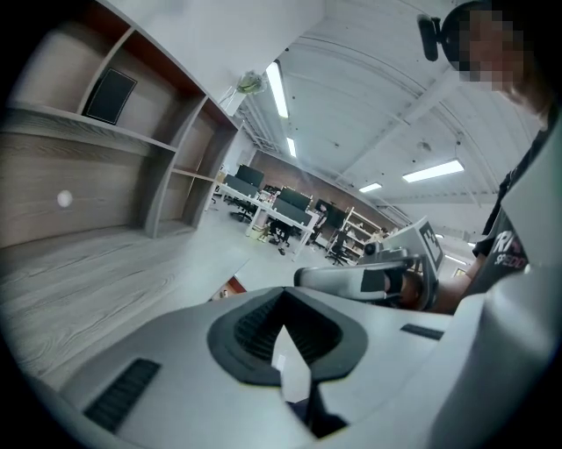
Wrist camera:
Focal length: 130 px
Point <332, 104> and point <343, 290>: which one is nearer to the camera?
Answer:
point <343, 290>
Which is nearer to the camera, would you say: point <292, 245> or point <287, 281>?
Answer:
point <287, 281>
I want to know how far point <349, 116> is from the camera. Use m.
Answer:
1.72
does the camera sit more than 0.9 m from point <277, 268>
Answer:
Yep
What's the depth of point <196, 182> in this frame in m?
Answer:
0.57
